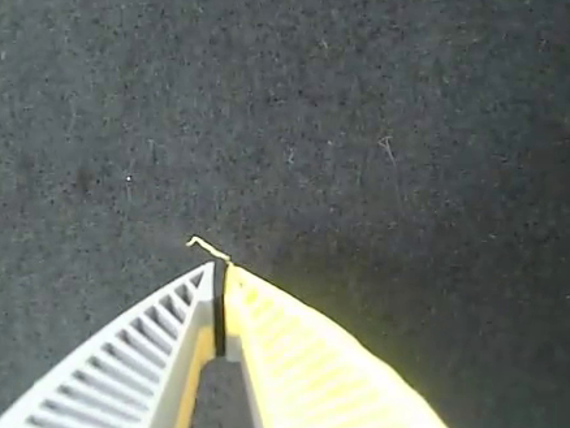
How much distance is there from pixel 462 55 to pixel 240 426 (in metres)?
0.11

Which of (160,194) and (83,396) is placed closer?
(83,396)

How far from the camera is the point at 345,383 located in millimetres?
92

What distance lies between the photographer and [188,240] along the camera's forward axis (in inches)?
6.05

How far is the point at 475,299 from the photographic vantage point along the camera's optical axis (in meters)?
0.14

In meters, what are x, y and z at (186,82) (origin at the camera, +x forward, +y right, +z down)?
(0.160, -0.027, -0.036)

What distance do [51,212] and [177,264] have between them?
1.52 inches

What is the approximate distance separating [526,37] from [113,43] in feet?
0.36

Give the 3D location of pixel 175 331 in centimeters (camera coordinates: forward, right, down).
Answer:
(10.5, -2.0, 2.1)

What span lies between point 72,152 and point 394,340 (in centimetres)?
9.8

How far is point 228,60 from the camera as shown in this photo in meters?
0.16

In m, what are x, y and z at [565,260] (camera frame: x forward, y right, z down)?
(0.144, 0.065, 0.011)

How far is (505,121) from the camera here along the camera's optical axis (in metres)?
0.15

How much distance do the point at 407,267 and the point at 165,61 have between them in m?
0.09

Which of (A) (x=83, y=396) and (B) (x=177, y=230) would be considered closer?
(A) (x=83, y=396)

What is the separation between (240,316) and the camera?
0.365ft

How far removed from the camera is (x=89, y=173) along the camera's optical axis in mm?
159

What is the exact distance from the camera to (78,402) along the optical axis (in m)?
0.09

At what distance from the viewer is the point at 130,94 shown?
0.16 meters

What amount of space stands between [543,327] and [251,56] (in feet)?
0.32

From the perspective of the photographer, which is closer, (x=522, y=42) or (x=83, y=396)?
(x=83, y=396)
